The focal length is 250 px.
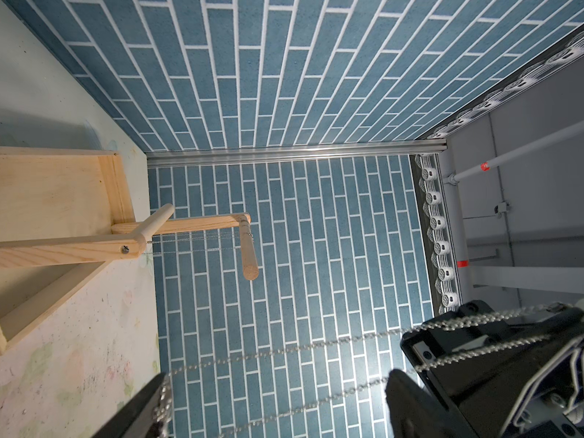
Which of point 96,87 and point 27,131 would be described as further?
point 96,87

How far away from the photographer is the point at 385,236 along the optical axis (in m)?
0.80

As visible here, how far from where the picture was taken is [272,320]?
0.71m

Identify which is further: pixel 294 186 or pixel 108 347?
pixel 294 186

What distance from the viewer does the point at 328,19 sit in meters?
0.38

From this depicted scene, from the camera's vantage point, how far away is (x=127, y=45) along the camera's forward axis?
1.205 feet

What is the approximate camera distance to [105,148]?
1.444 feet

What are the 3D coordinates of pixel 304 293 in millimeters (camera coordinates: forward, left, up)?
(734, -35, -213)

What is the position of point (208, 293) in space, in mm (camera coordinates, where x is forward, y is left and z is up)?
(686, 243, -202)

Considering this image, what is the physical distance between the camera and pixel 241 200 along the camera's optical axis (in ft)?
2.41

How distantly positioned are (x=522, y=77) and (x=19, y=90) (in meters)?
0.86

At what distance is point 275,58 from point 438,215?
69.9 centimetres

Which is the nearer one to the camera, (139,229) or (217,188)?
(139,229)

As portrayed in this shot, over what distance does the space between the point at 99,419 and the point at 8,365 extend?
19.1cm

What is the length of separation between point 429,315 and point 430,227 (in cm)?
26.4

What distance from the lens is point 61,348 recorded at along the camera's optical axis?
0.927 feet

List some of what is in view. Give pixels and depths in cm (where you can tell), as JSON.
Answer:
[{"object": "necklace", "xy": [278, 350]}, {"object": "thin chain", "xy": [205, 238]}, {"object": "stand", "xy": [51, 249], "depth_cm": 17.6}]

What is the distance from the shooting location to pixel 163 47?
38.2 centimetres
